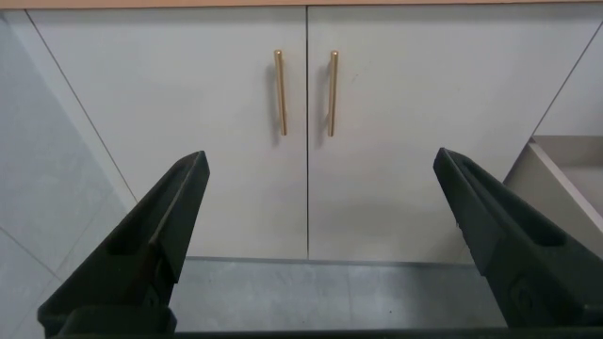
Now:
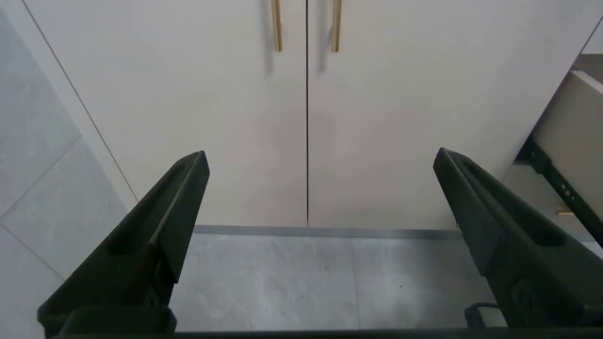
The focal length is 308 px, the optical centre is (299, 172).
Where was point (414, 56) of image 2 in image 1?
[397, 134]
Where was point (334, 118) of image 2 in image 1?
[331, 178]
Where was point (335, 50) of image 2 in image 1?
[331, 134]
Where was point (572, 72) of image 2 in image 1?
[529, 144]
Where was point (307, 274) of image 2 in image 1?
[307, 300]
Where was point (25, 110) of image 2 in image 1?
[73, 179]
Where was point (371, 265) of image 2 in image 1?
[365, 291]
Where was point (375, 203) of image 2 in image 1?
[367, 241]
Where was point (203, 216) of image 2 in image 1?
[216, 250]
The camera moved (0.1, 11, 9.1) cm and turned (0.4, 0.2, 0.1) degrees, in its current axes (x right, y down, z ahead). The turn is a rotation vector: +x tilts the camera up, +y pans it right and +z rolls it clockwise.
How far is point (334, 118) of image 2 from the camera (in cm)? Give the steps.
In image 1: (331, 178)
Lens distortion: small
Corrected for the turn = (331, 178) rotated by (-0.4, -0.2, -0.1) degrees = (330, 180)
Disparity in y = 180 - 118 = 62 px
Pixels from centre = 180 - 172 = 8 px
Depth = (focal length × move down - pixels from centre × move ahead) / disparity = (308 × 11 - 8 × 9.1) / 62 = (3388 - 72.8) / 62 = 3315.2 / 62 = 53.5 cm
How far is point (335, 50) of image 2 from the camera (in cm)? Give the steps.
In image 1: (331, 134)
Lens distortion: small
Corrected for the turn = (331, 134) rotated by (-0.4, -0.2, -0.1) degrees = (330, 136)
Disparity in y = 136 - 50 = 86 px
Pixels from centre = 136 - 172 = -36 px
Depth = (focal length × move down - pixels from centre × move ahead) / disparity = (308 × 11 - (-36) × 9.1) / 86 = (3388 - (-327.6)) / 86 = 3715.6 / 86 = 43.2 cm
